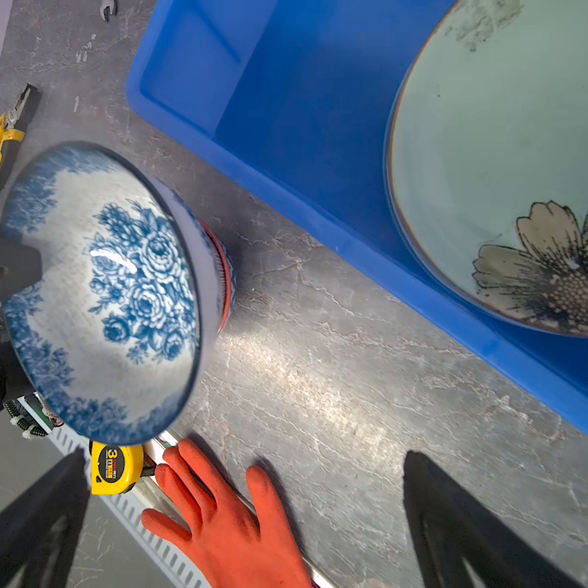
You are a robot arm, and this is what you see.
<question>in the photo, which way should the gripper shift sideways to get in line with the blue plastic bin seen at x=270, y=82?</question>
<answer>right</answer>
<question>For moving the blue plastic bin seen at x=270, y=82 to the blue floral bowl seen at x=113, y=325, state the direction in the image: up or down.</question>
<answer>down</answer>
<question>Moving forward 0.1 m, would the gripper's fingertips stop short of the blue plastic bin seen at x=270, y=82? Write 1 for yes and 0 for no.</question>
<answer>1</answer>
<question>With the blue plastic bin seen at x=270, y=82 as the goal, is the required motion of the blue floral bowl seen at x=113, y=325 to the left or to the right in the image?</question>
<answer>right</answer>
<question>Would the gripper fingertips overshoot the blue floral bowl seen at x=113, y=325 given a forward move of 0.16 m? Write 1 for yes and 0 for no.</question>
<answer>1</answer>
